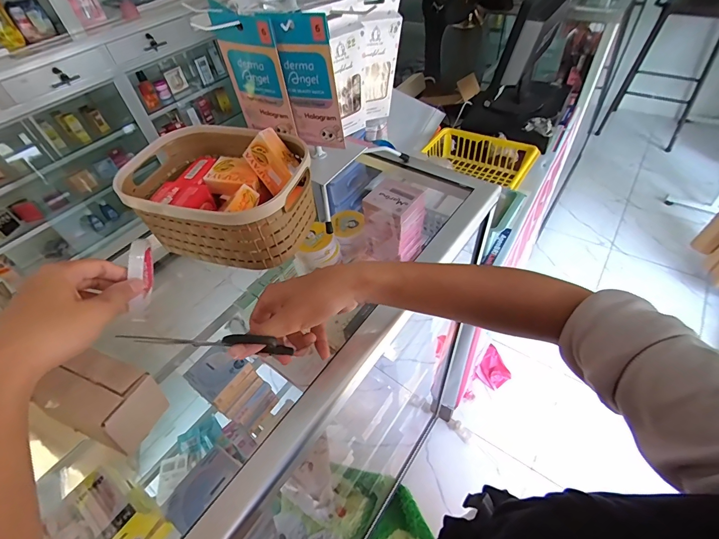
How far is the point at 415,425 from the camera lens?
1191mm

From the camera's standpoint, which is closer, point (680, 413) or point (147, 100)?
point (680, 413)

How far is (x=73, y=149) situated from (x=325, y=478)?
159.3 centimetres

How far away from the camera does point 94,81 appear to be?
1.37m

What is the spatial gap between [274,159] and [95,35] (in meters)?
1.57

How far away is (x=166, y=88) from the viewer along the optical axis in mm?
1642

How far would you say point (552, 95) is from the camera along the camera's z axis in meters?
1.01

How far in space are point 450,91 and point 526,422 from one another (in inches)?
45.55

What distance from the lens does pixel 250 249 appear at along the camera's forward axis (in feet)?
1.34

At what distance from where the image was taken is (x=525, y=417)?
1278 mm

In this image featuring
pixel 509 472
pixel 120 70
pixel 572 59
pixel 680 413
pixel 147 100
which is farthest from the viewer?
pixel 147 100

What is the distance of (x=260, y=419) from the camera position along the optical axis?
1.752 ft

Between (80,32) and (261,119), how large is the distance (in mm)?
1536

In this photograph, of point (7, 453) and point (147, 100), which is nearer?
point (7, 453)

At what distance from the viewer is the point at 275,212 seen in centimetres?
38.8

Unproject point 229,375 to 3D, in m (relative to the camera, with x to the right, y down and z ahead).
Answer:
(-0.168, 0.136, 0.461)

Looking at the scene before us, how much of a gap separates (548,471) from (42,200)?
2.10 m

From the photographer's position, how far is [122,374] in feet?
1.01

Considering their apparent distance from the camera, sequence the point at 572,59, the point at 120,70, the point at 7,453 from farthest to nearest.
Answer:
the point at 120,70, the point at 572,59, the point at 7,453

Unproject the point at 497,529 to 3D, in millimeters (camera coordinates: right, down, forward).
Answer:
(110, 208, 287)

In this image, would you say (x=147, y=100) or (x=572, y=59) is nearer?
(x=572, y=59)

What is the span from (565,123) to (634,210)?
4.100 feet

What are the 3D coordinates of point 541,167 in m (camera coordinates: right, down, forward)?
(0.464, -0.259, 0.912)
